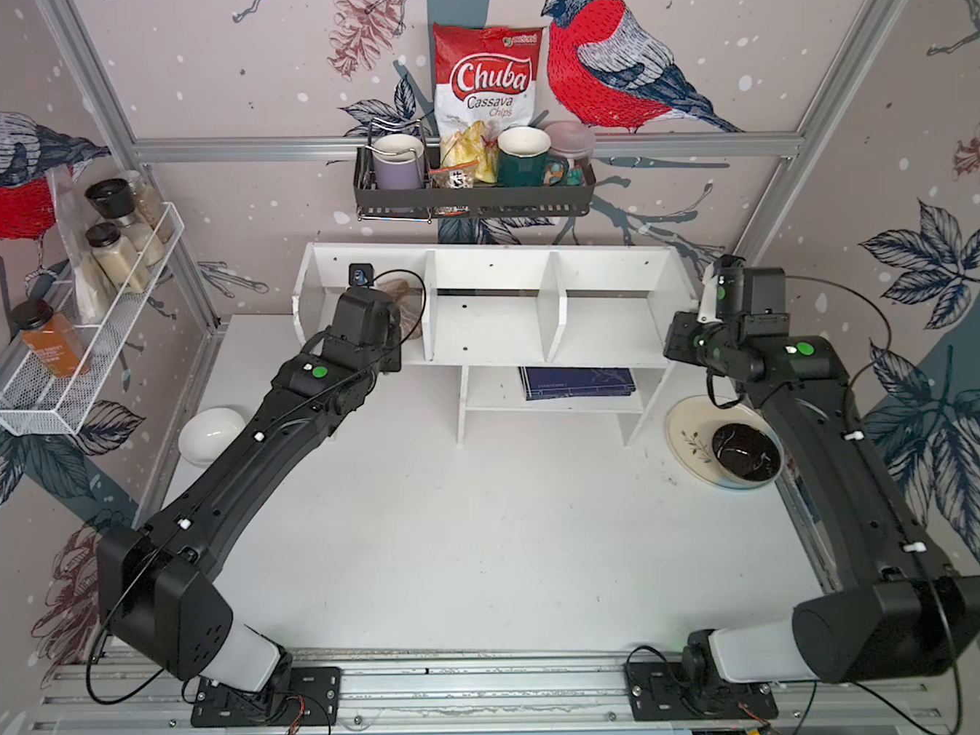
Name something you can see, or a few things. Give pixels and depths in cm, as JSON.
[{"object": "pink lidded clear jar", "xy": [574, 140], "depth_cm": 86.3}, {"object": "small candy packet", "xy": [461, 178], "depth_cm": 85.9}, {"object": "clear plastic bag", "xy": [69, 191], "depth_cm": 73.8}, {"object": "green mug", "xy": [523, 156], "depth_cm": 80.8}, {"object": "purple mug", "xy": [397, 158], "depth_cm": 81.6}, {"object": "red Chuba chips bag", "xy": [487, 74], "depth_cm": 79.6}]
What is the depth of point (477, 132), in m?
0.834
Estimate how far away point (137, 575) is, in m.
0.462
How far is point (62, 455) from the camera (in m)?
0.800
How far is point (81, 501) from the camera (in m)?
0.836
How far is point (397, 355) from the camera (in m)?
0.723
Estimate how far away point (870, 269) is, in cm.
82.0
